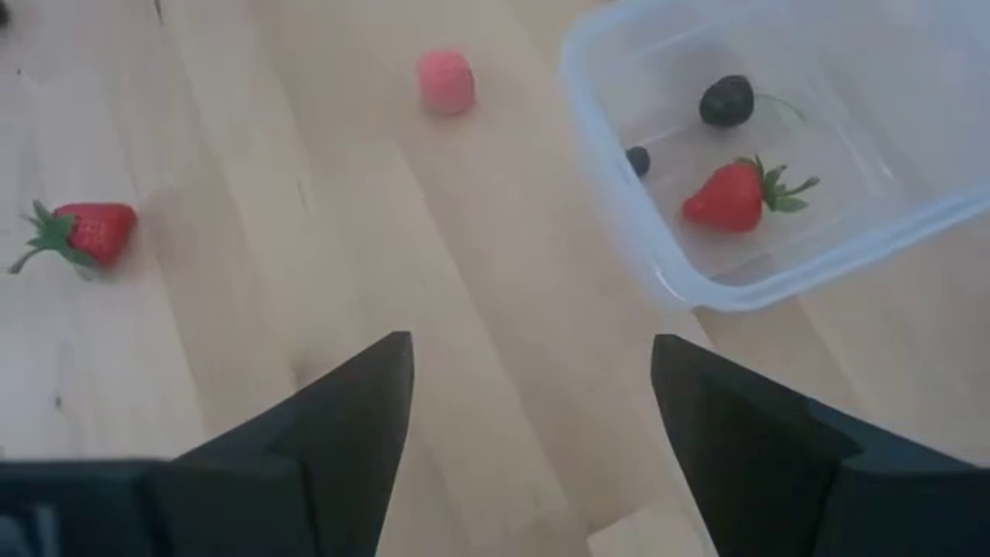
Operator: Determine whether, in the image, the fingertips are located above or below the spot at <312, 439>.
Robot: above
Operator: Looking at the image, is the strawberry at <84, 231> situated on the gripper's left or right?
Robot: left
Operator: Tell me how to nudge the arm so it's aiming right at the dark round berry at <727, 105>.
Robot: 11 centimetres right / 5 centimetres up
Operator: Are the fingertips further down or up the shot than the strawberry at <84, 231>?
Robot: down
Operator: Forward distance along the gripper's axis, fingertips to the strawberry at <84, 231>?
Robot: 14 centimetres
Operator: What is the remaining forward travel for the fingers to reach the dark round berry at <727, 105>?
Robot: 17 centimetres
